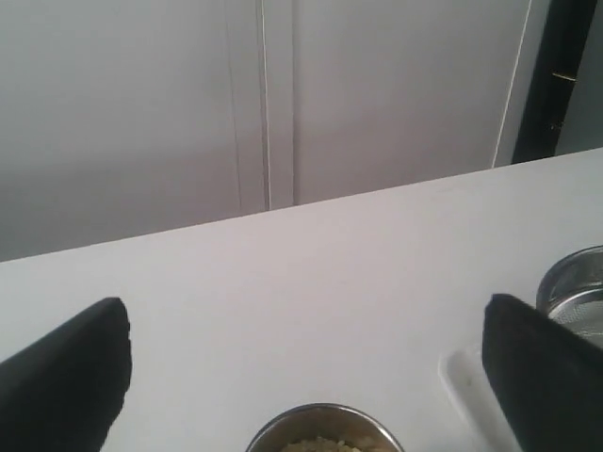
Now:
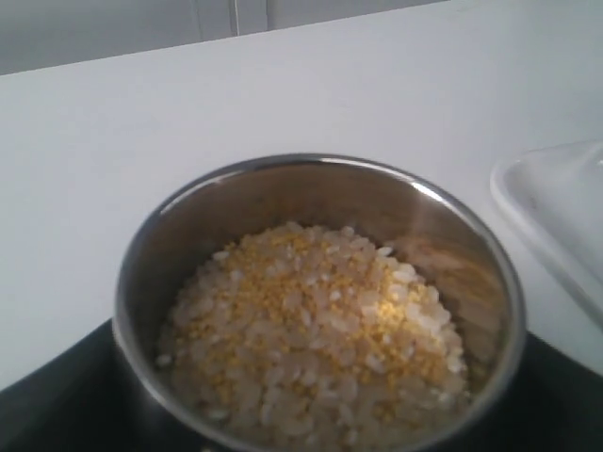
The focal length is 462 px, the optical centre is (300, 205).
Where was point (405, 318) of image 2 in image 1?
out of view
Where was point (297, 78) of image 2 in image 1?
[310, 255]
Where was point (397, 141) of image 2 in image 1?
[378, 320]
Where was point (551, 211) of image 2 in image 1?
[477, 394]
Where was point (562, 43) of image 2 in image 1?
[516, 235]
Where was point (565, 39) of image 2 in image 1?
[519, 231]
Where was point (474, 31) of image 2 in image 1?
[448, 218]
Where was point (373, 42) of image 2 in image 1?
[370, 224]
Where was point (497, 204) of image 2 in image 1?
[441, 384]
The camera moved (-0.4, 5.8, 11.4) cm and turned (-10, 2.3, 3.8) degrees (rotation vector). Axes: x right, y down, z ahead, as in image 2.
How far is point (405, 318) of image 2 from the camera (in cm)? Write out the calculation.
Match in image 1: out of view, so can't triangulate
Estimated depth ≈ 9.1 cm
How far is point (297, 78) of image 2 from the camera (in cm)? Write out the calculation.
Match in image 1: (310, 255)
Lens distortion: small
With the camera's turn undone = (310, 255) rotated by (10, -2.3, -3.8) degrees = (292, 174)
Shift in y = 174 - 78 = 96 px
Pixels from centre = 174 - 205 = -31 px
Depth = (focal length · move down - pixels from centre · move ahead) / shift = (462 · 5.8 - (-31) · 11.4) / 96 = (2679.6 - (-353.4)) / 96 = 3033 / 96 = 31.6 cm
